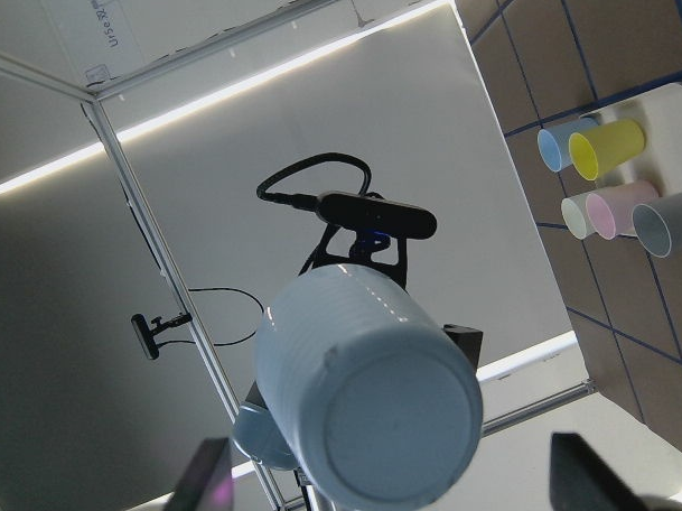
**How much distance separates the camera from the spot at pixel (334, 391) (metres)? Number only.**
0.190

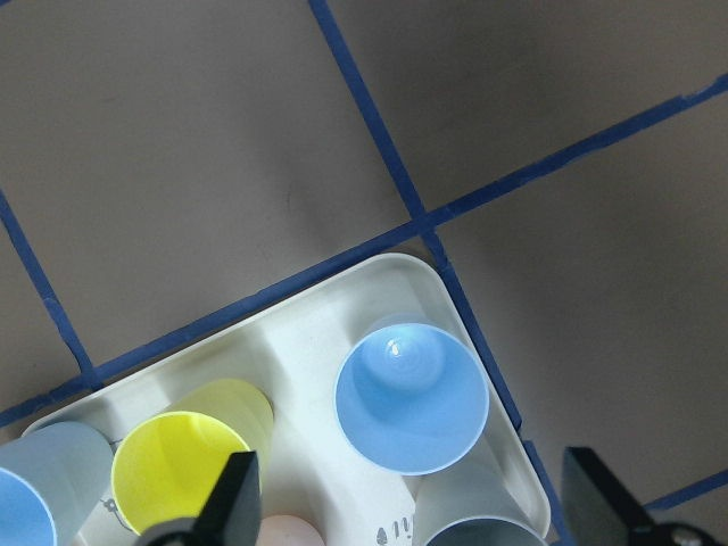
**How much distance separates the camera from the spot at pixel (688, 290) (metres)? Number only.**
0.335

